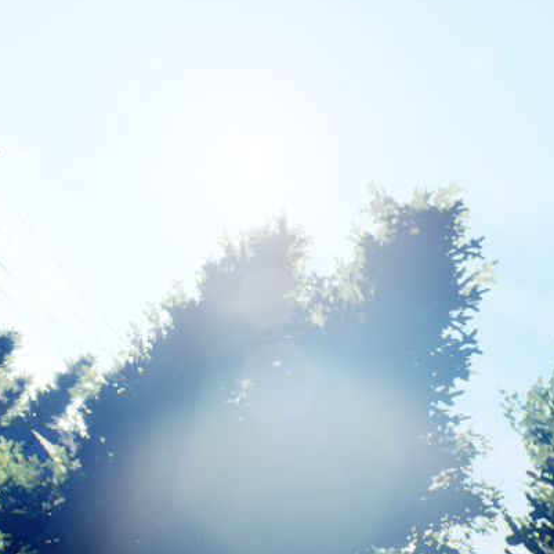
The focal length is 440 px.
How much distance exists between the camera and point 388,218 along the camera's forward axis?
36.8 ft

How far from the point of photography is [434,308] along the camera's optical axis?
10184mm

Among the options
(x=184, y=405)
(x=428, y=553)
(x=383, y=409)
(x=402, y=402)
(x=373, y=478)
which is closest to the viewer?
(x=373, y=478)

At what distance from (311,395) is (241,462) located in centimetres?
190

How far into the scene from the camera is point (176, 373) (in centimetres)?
1131

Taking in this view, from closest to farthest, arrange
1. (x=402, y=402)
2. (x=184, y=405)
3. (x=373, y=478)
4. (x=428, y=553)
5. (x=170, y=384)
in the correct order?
(x=373, y=478) < (x=402, y=402) < (x=184, y=405) < (x=170, y=384) < (x=428, y=553)

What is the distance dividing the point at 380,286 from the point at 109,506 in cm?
759

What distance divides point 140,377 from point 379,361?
18.0 ft

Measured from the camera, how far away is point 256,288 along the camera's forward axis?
491 inches

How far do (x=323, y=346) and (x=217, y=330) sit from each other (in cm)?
294

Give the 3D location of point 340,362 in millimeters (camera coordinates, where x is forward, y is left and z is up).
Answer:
(8680, -1267, -1741)

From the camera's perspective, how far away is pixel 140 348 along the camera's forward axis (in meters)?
11.6

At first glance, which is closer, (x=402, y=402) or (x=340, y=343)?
(x=402, y=402)

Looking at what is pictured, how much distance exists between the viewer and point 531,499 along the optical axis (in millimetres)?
6810

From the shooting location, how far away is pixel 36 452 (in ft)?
161

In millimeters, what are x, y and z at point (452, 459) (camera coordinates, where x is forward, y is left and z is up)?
(31572, -13086, -13660)

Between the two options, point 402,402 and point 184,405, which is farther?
point 184,405

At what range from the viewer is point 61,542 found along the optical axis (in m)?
8.54

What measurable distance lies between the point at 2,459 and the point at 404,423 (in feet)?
25.4

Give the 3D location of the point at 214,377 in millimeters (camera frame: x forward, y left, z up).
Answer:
(10183, 1467, -2411)

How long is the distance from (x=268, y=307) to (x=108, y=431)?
16.1 ft

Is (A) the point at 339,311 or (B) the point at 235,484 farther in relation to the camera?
(A) the point at 339,311

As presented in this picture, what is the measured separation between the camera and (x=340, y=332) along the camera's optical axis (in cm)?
882
